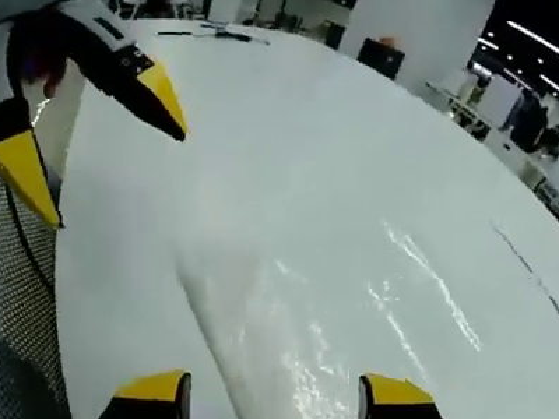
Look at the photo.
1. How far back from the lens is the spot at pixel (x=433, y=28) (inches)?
86.7 inches.
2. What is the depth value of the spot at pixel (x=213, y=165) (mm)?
313 millimetres.
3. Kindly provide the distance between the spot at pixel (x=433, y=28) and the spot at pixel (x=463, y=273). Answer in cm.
296.3 centimetres.
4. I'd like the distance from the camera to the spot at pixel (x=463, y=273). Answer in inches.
11.6 inches.
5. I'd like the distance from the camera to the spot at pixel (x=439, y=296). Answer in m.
0.255 metres.
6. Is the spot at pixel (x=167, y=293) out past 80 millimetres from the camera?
Yes.
